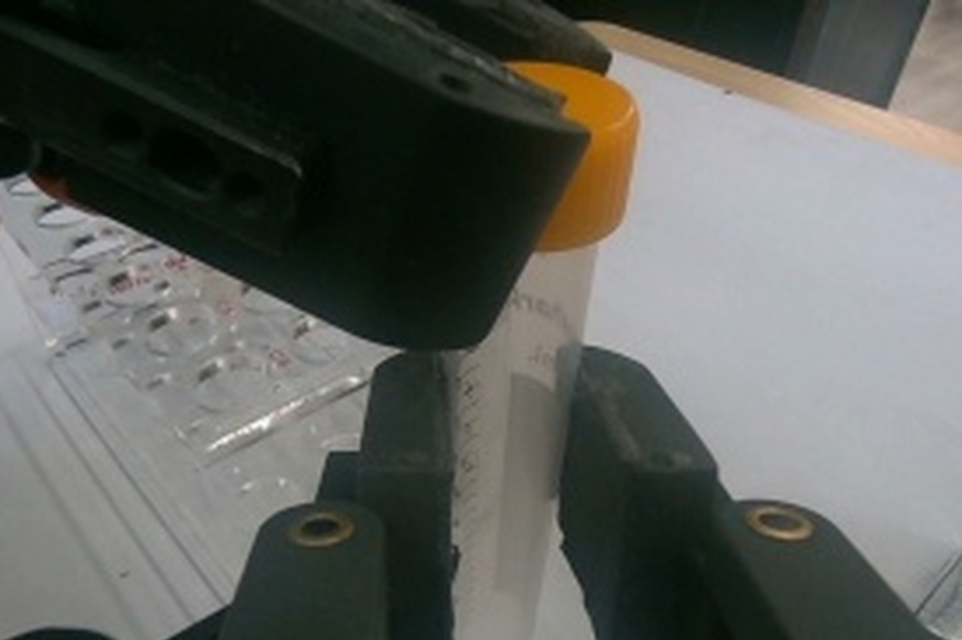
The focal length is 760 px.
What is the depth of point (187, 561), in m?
0.210
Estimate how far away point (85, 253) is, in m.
0.201
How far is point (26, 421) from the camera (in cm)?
25.0
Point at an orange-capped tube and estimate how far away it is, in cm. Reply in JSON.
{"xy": [508, 375], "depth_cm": 8.0}
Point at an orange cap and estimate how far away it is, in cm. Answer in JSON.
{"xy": [596, 99], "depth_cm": 6.9}
